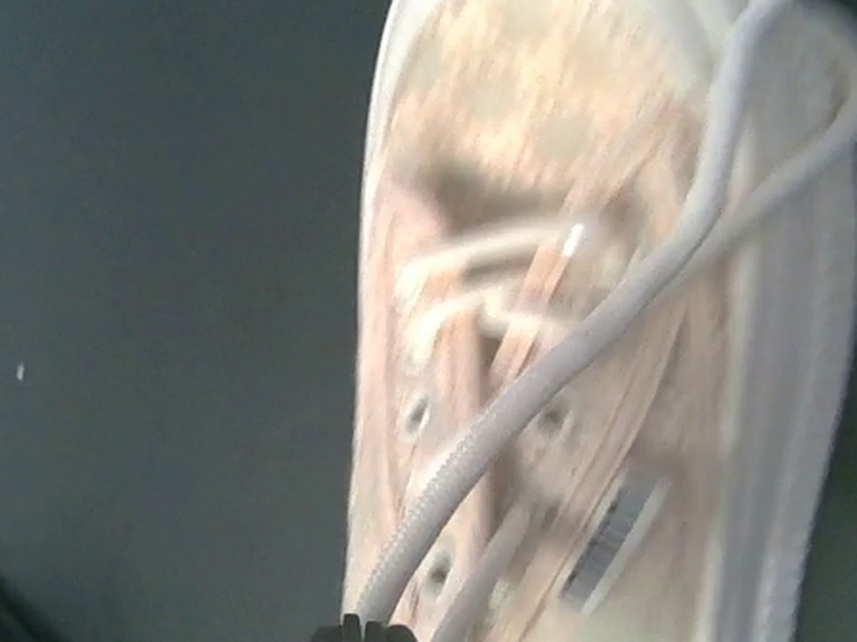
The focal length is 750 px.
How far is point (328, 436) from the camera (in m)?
0.24
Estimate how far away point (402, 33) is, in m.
0.16
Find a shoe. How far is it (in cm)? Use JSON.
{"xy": [615, 203], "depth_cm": 13.2}
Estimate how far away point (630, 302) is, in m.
0.12
